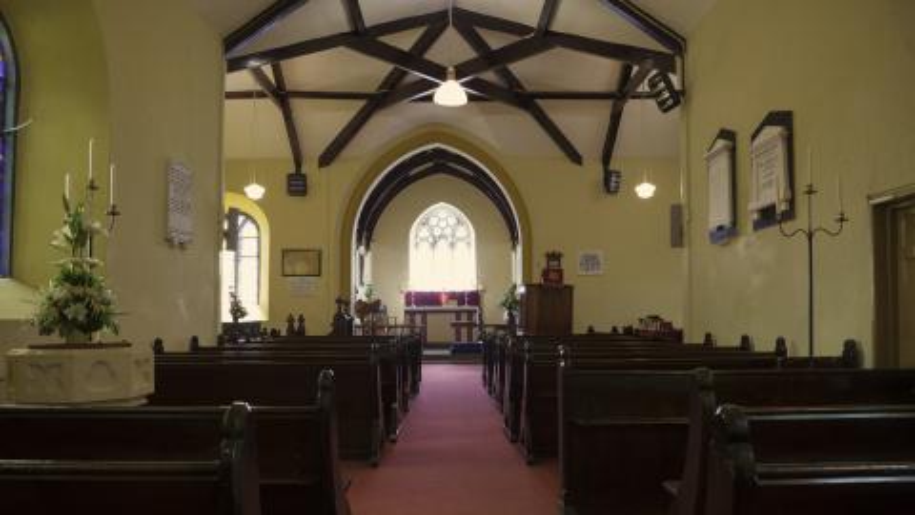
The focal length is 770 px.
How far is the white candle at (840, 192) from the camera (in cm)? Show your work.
Edges: (839, 176), (840, 213)
Physical span ≈ 22.8 cm
Apparent span = √((840 − 839)² + (213 − 176)²) = 37 px
Depth = focal length × physical span ÷ apparent span = 770 × 22.8 ÷ 37 = 474.5 cm
